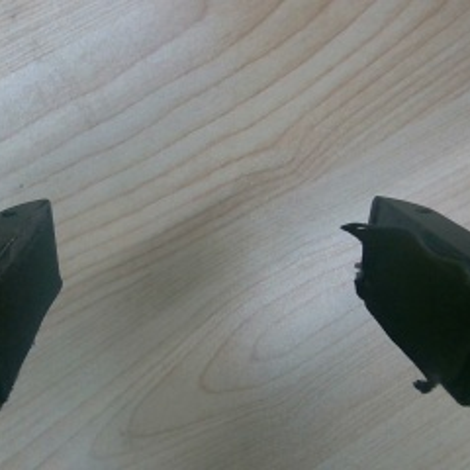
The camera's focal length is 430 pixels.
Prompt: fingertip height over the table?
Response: 4.7 centimetres

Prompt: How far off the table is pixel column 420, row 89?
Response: 0.0 centimetres

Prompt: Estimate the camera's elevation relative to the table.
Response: 15.4 centimetres

